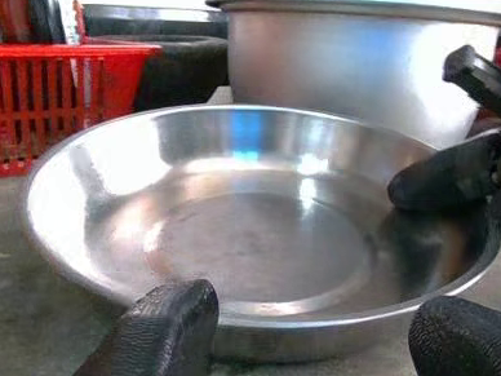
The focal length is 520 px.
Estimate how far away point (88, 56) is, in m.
0.344
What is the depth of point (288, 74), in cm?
35.4
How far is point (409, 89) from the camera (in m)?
0.345
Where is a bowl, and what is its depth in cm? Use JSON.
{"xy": [358, 51], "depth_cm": 33.1}
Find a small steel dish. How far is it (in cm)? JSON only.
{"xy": [260, 200], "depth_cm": 28.6}
